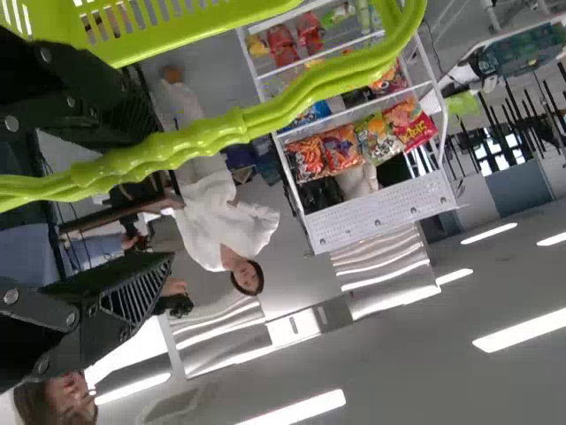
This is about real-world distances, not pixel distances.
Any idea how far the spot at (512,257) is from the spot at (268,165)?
151.4 inches

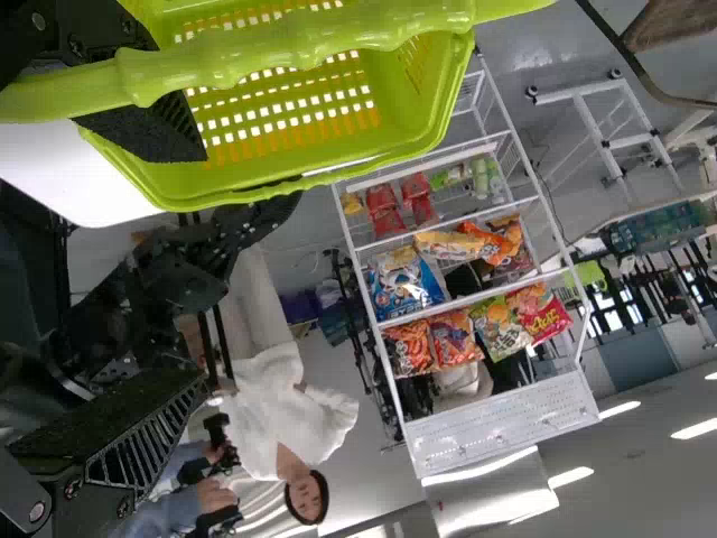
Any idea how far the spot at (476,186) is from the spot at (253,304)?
49.6 inches

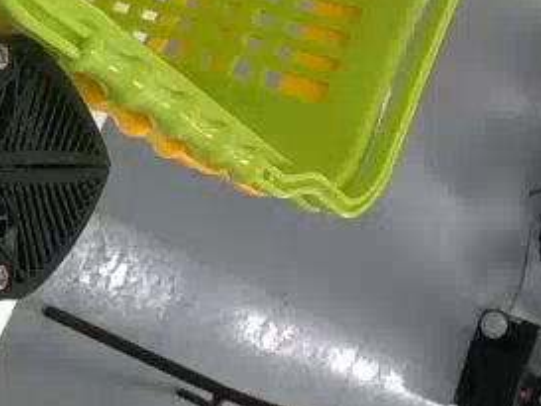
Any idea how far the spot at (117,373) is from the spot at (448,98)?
68.7 inches

